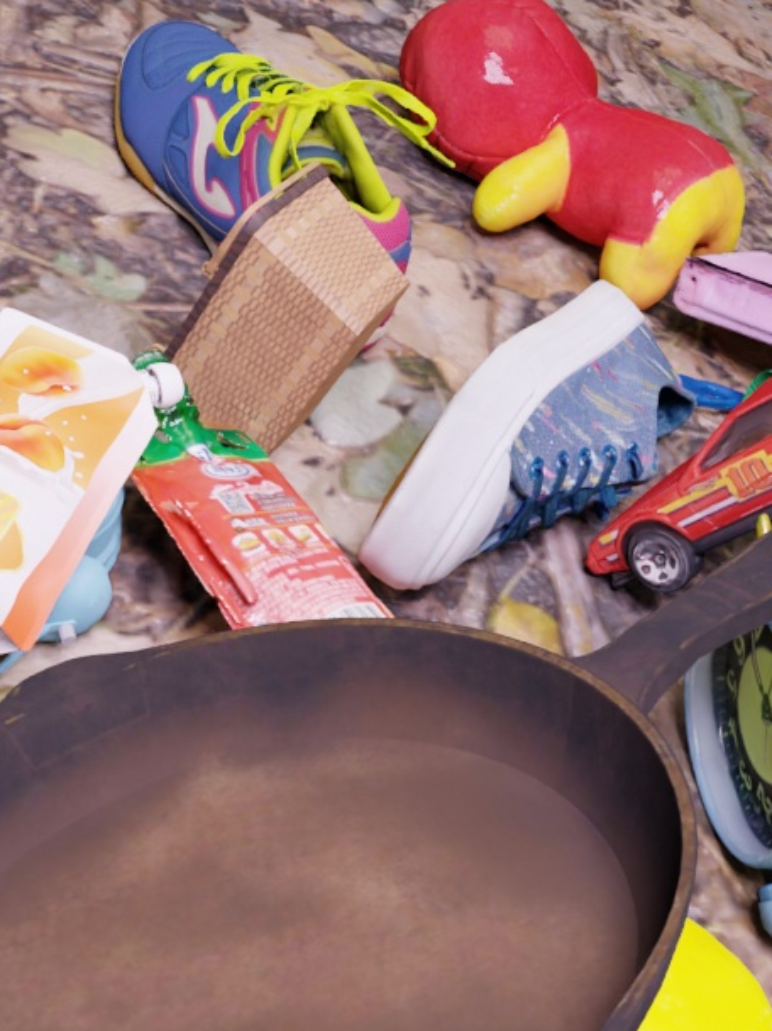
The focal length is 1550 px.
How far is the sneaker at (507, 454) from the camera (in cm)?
65.1
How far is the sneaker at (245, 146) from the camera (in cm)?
74.0
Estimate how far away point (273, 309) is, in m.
0.59
